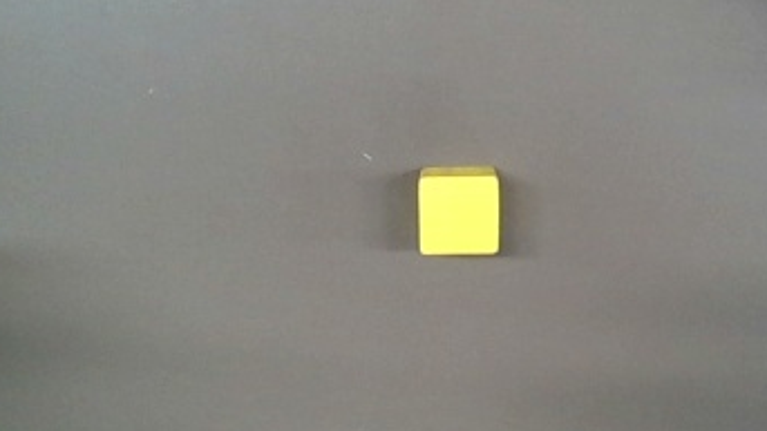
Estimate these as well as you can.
the yellow cube est. width ... 0.050 m.
the yellow cube depth (from camera) ... 0.537 m.
